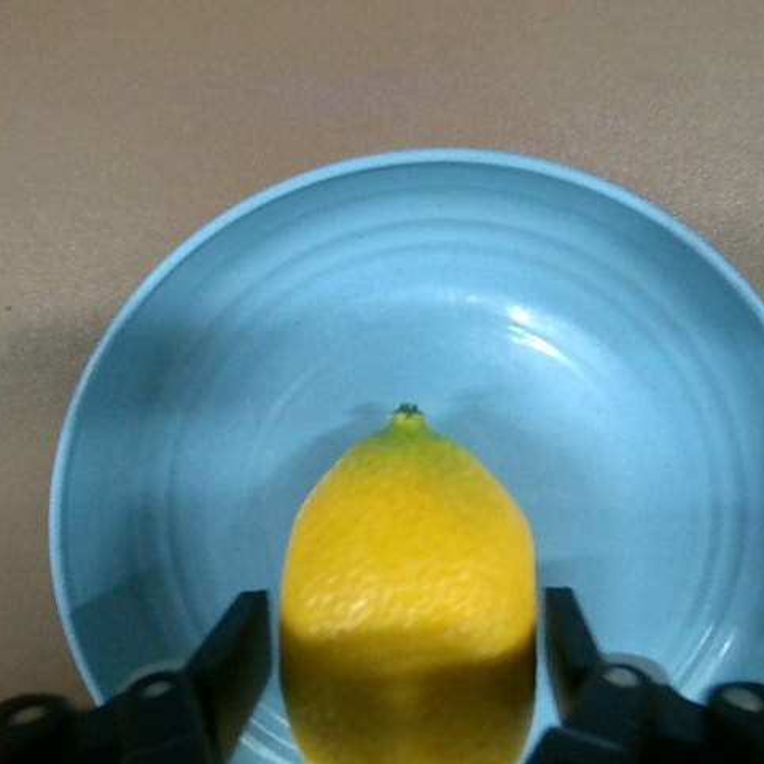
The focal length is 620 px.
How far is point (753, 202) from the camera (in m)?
0.17
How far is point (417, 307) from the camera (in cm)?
16.6
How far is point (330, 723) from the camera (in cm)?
12.1
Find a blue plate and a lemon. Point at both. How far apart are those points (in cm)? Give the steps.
Blue plate: at (651, 398), depth ≈ 16.8 cm
Lemon: at (409, 557), depth ≈ 12.1 cm
Difference in the image plane ≈ 7.0 cm
Depth difference = 16.8 - 12.1 = 4.7 cm
Distance = √(difference in the image plane² + depth difference²) = √(7.0² + 4.7²) = 8.4 cm
